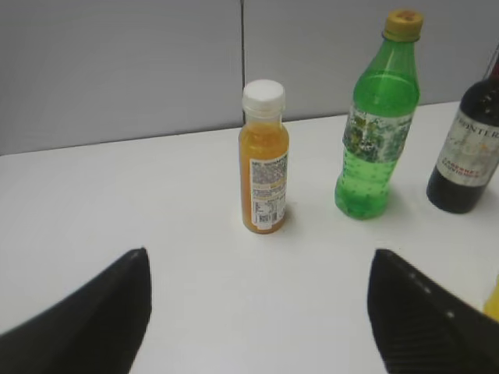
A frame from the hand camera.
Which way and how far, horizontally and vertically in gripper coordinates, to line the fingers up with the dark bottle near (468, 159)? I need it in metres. right 0.225 metres and down 0.053 metres
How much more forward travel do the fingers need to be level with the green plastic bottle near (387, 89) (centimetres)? 24.6 centimetres
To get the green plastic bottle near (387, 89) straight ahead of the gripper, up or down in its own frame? up
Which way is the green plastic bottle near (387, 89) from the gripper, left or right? right
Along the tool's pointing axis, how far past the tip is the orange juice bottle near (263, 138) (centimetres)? 24.1 centimetres
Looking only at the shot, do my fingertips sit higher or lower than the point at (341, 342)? higher
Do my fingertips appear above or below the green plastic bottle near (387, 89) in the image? below
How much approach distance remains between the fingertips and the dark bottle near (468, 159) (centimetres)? 28.7 centimetres
